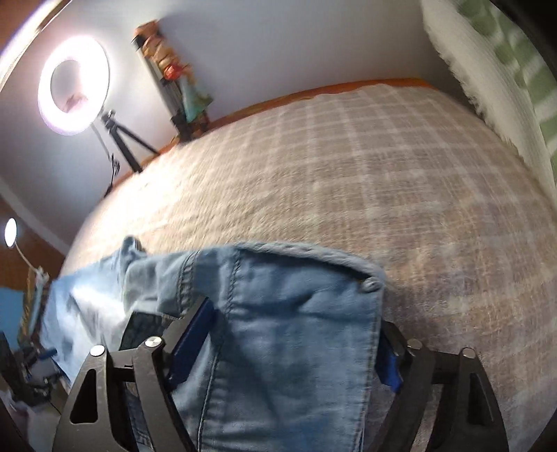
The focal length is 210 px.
Prompt: From this vantage point, how far off is pixel (349, 214)? (Unit: cm) No need to be exact. Answer in a sentence.
Response: Measured from the camera, pixel (349, 214) is 16 centimeters away.

Prompt: How far back is pixel (172, 97) relative to pixel (365, 350), as seen by the camera? (Unit: cm) No need to be exact. Answer in a sentence.
Response: The difference in camera distance, pixel (172, 97) minus pixel (365, 350), is 25 centimeters.

Prompt: Check whether the distance from the camera to pixel (331, 318) is below 4 centimeters.
Response: No.

Prompt: Okay, how far behind pixel (222, 65) does pixel (200, 125) sit? (Unit: cm) No need to be exact. Answer in a sentence.
Response: The offset in depth of pixel (200, 125) relative to pixel (222, 65) is 8 centimeters.

